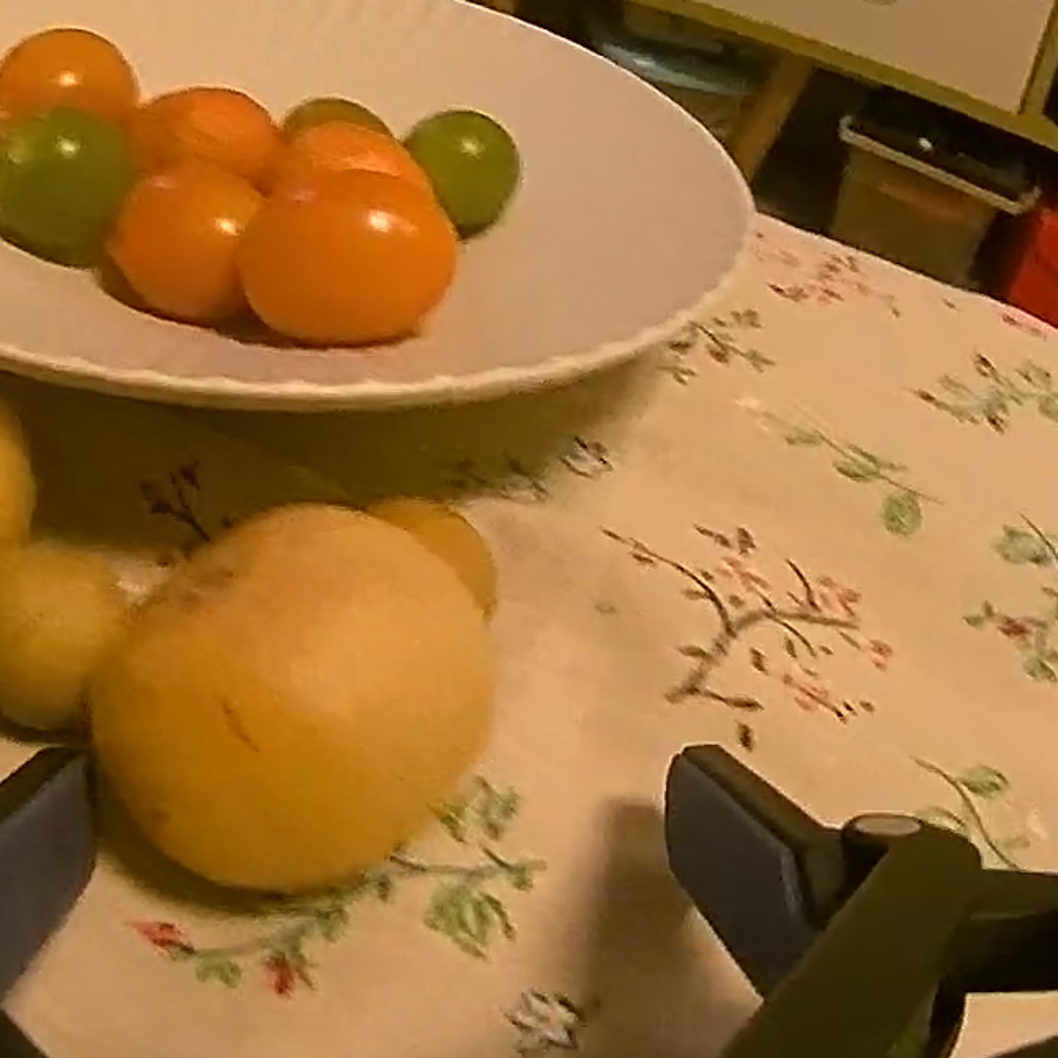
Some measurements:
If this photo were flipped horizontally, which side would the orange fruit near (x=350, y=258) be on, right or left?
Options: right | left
right
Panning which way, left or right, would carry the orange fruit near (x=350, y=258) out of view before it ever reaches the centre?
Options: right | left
right
